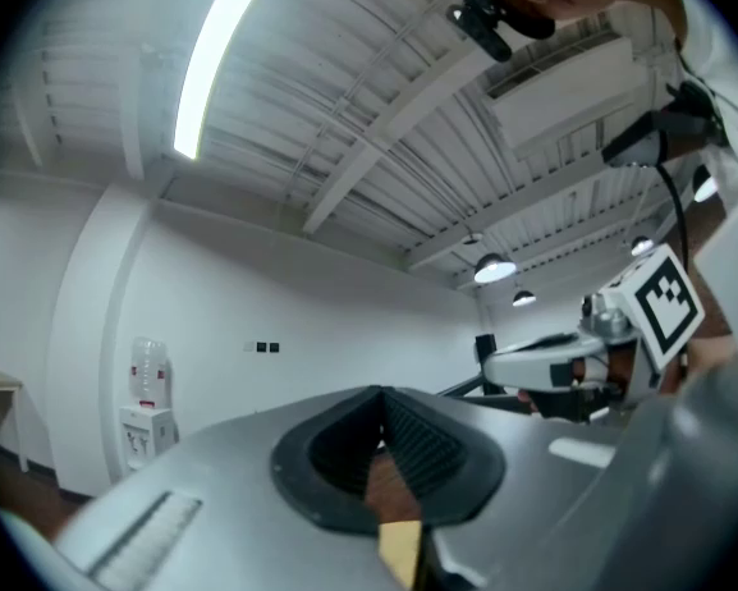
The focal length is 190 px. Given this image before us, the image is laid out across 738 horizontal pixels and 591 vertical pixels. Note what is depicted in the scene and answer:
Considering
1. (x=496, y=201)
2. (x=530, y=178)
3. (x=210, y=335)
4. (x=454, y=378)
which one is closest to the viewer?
(x=210, y=335)

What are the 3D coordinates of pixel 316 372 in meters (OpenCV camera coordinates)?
(-0.507, 0.744, 1.760)

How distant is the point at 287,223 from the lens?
201.0 centimetres

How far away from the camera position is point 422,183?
1687mm

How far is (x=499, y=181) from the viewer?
166.9 cm

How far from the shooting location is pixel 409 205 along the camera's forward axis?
2101 millimetres

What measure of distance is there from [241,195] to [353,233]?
1467mm

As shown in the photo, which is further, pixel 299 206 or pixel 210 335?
pixel 299 206

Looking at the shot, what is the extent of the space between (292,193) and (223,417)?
2.141 metres

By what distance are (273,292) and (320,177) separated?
3.924 ft

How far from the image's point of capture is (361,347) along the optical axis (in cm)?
217.5

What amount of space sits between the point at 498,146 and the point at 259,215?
244.6 centimetres

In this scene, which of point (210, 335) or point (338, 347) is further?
point (338, 347)

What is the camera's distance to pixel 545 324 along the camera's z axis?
291.6cm

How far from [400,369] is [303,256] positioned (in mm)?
1850

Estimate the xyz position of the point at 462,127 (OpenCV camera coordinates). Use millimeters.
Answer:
(755, -1391, 1189)

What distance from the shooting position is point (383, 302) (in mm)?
2601

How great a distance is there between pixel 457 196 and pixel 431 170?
505 mm

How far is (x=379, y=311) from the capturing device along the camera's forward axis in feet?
8.228

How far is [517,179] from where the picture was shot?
1.602m

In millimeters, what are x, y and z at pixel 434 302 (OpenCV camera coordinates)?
(1188, 128, 3410)

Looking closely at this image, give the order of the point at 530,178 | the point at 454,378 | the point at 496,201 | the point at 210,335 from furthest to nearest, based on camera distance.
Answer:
the point at 454,378 → the point at 496,201 → the point at 530,178 → the point at 210,335

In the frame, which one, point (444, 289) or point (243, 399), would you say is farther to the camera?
point (444, 289)
